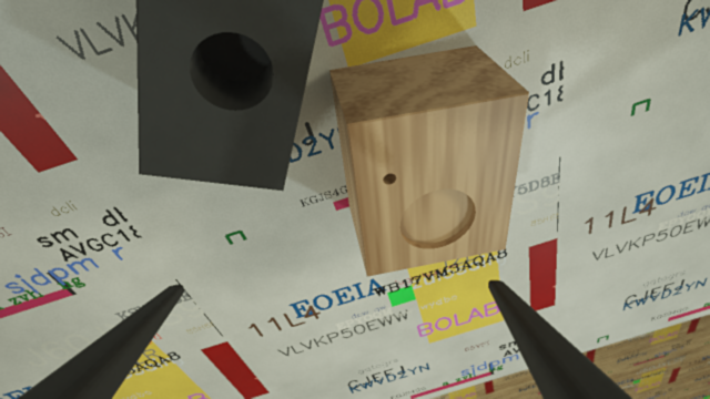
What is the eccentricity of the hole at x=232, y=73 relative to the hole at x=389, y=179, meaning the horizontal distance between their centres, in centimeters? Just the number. 6.1
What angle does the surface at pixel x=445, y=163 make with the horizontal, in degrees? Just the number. 0
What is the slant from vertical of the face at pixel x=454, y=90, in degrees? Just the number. 0
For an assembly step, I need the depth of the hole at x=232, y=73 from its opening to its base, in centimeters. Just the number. 2.0
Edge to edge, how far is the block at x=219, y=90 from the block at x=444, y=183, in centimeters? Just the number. 1.5
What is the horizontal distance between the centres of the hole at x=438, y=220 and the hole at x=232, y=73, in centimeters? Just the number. 9.0
